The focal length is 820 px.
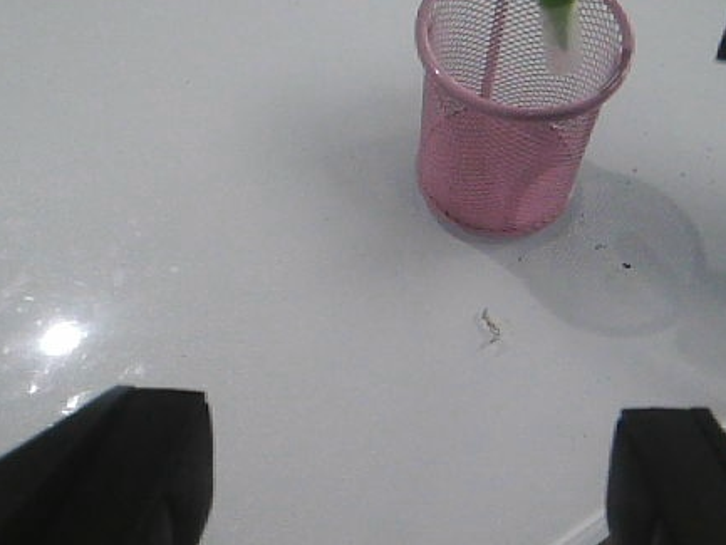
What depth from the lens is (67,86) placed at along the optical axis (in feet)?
1.48

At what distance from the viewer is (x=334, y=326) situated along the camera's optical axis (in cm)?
38.1

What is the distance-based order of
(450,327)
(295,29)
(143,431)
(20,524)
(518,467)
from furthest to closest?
(295,29)
(450,327)
(518,467)
(143,431)
(20,524)

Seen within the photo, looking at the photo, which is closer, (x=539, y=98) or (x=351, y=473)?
(x=351, y=473)

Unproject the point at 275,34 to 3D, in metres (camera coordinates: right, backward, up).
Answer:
(-0.049, -0.468, 0.134)

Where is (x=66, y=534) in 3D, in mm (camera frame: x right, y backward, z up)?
(-29, -85, -26)

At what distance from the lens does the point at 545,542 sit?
332 millimetres

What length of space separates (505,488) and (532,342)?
6.8 centimetres

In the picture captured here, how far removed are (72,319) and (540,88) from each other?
243 mm

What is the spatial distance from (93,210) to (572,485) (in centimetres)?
26.0

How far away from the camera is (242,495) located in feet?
1.13

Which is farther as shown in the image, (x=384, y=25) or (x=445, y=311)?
(x=384, y=25)

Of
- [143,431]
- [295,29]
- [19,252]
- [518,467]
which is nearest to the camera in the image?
[143,431]

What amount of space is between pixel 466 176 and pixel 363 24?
15.1cm

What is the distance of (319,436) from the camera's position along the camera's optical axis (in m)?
0.36

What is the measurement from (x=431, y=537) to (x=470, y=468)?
33mm

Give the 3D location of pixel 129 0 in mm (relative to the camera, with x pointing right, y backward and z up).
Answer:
(-132, -482, 155)

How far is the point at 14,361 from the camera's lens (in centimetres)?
37.7

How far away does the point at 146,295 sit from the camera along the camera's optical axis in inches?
15.39

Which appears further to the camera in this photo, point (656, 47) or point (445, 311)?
point (656, 47)

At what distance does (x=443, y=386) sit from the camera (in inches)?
14.35

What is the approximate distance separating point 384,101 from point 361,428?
0.18 metres

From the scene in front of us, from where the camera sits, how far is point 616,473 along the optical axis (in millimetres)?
107
